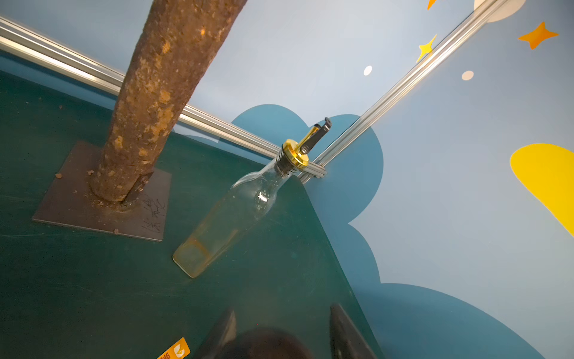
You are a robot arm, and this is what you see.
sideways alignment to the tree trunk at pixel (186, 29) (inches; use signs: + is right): -3.1
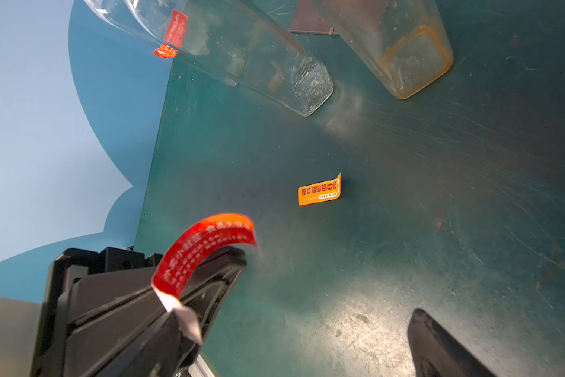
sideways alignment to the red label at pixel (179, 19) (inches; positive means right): -3.3
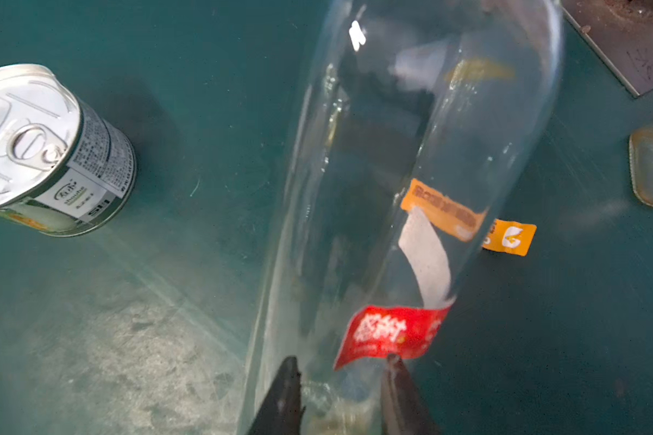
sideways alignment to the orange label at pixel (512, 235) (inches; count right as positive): +4.4
